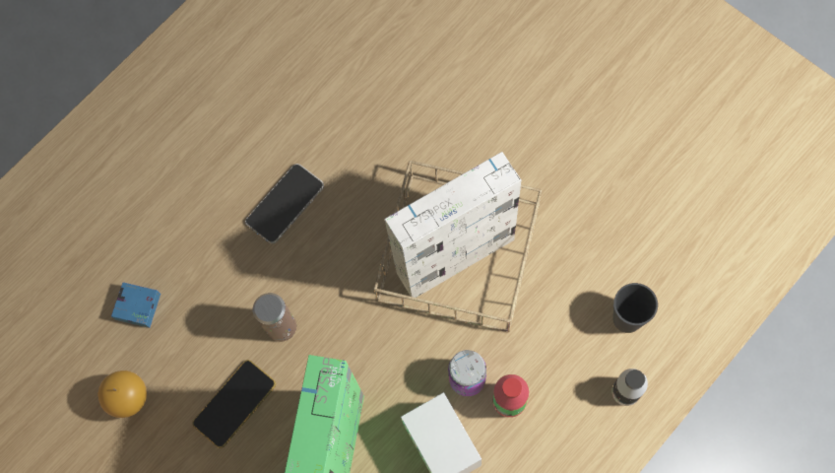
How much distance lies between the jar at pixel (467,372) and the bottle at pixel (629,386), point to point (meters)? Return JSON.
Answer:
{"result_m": 0.26}
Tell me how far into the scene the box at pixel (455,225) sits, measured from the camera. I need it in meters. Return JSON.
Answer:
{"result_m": 1.71}
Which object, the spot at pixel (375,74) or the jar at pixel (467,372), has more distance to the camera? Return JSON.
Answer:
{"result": "spot at pixel (375,74)"}
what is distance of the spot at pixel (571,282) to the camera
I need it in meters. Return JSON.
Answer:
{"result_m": 1.95}
